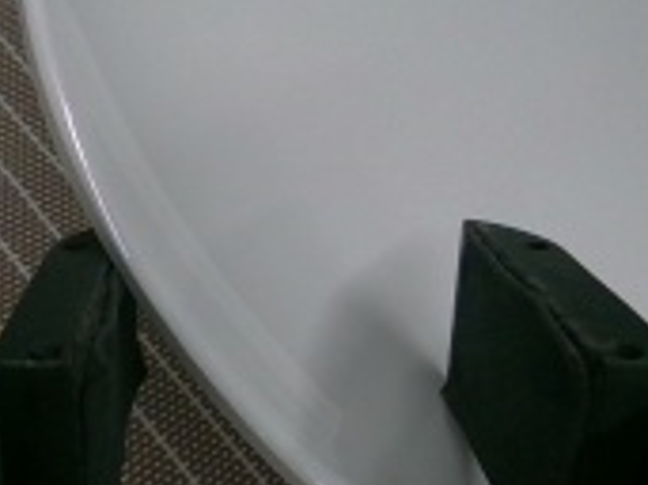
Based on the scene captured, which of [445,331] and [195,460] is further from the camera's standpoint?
[195,460]

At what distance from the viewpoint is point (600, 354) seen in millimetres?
71

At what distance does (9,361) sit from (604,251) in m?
0.11

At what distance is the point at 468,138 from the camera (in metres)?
0.14

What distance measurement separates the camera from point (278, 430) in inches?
3.29

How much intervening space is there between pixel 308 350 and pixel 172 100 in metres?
0.03

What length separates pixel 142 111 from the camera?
9.5cm

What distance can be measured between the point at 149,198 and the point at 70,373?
0.090ft

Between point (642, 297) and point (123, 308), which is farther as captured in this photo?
point (642, 297)

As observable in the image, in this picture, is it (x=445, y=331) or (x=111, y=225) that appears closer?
(x=111, y=225)

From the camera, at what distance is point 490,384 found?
8.9 centimetres

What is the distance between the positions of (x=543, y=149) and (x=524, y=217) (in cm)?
2.0

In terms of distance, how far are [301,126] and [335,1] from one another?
0.110 ft

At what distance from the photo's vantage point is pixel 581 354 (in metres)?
0.07

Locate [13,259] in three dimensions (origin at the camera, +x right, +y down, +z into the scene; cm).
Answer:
(-7.1, 0.4, 18.2)

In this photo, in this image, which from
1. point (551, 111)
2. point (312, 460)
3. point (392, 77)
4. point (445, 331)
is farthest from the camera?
point (551, 111)

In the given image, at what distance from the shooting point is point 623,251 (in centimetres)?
15.0

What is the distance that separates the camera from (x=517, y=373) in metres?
0.08

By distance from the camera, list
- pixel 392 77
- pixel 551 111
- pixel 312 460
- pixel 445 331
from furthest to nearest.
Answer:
pixel 551 111
pixel 392 77
pixel 445 331
pixel 312 460

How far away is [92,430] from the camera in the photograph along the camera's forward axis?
0.240 feet

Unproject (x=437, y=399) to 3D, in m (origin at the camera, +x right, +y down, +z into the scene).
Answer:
(0.013, 0.018, 0.098)

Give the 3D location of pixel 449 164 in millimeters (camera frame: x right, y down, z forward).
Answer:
(19, -12, 135)

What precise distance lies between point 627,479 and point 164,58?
0.225ft
